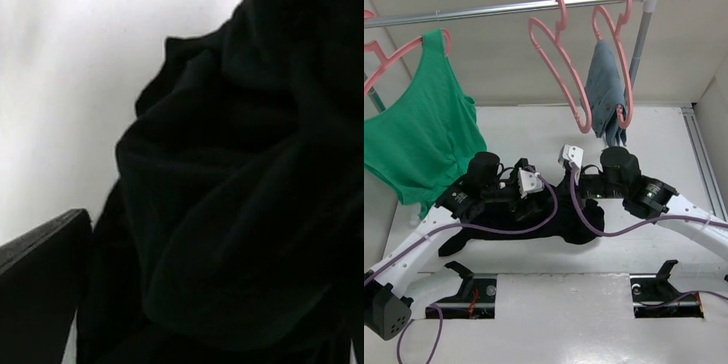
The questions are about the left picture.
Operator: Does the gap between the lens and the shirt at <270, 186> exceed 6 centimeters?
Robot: Yes.
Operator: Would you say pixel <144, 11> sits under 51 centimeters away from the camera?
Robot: Yes.
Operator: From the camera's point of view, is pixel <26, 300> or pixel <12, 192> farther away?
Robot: Pixel <12, 192>.
